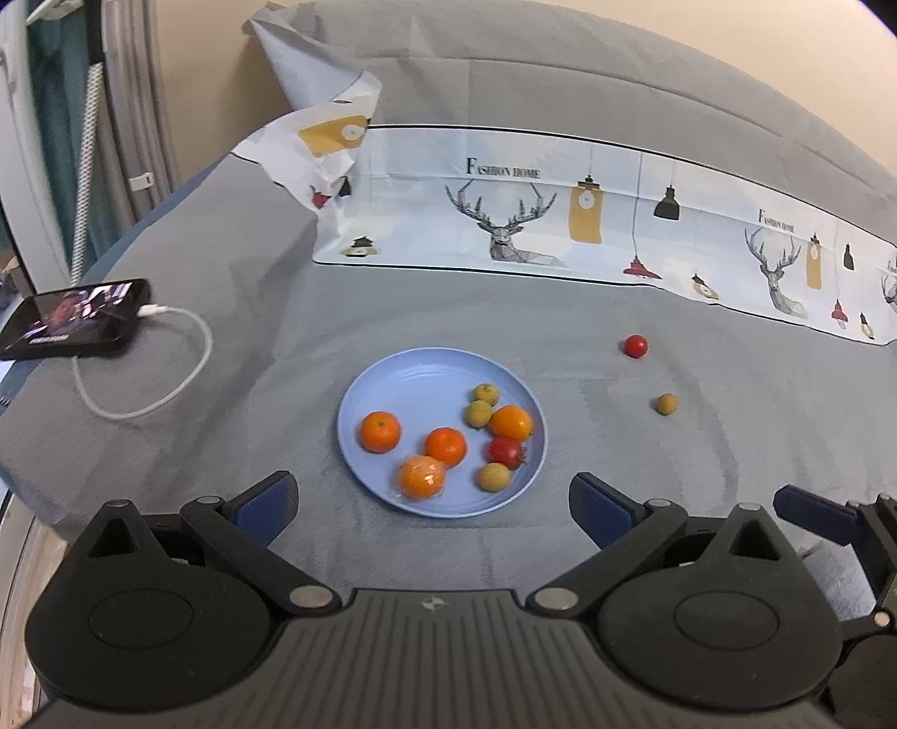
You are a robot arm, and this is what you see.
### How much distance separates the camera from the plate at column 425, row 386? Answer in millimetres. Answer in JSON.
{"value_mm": 441}

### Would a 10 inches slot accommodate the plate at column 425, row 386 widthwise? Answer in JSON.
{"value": true}

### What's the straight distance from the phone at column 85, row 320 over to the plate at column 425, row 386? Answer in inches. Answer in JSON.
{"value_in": 13.2}

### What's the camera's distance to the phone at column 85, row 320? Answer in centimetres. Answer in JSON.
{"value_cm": 23.3}

